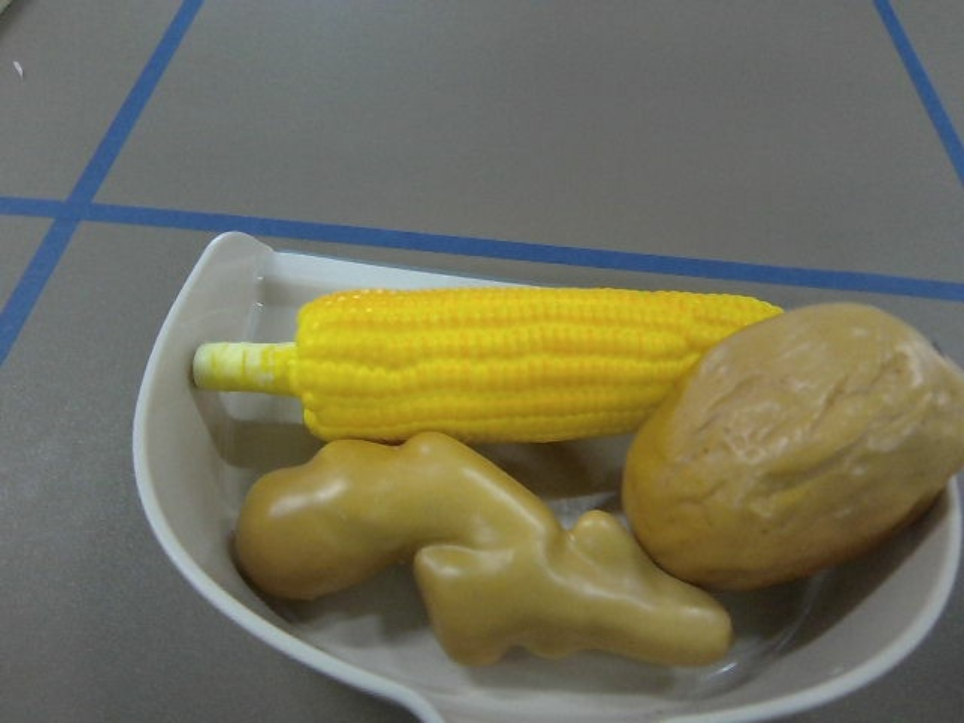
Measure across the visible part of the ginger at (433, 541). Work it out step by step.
Actual size ≈ 13.0 cm
Edges: (260, 479), (728, 648)
Size in pixels = sqrt((728 - 260)^2 + (648 - 479)^2) = 498 px
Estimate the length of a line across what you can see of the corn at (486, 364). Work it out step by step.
Actual size ≈ 4.4 cm
Edges: (485, 288), (488, 440)
Size in pixels = sqrt((488 - 485)^2 + (440 - 288)^2) = 152 px
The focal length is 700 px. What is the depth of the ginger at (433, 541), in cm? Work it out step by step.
Distance = focal length * actual size / size in pixels = 700 * 13.0 / 498 = 18.3 cm
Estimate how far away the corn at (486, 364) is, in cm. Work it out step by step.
Distance = focal length * actual size / size in pixels = 700 * 4.4 / 152 = 20.3 cm
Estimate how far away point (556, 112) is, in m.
0.341
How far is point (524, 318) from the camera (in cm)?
19.9
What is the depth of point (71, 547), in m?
0.211
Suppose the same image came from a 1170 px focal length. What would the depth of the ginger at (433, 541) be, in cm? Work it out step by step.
Distance = focal length * actual size / size in pixels = 1170 * 13.0 / 498 = 30.5 cm
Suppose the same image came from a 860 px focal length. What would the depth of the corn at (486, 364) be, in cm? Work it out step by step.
Distance = focal length * actual size / size in pixels = 860 * 4.4 / 152 = 24.9 cm
